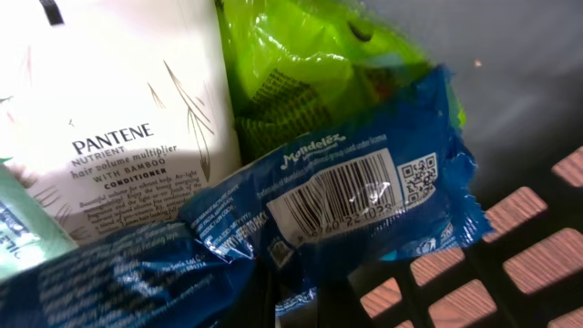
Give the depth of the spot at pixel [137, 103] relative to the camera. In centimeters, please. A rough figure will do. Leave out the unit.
9
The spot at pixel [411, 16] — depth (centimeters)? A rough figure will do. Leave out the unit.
11
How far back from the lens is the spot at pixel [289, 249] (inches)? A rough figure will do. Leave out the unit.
3
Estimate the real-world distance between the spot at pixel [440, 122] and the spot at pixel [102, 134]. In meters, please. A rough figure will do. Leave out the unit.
0.10
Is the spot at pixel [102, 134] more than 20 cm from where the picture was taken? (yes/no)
No.
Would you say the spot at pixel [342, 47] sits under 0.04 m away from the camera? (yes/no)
No.
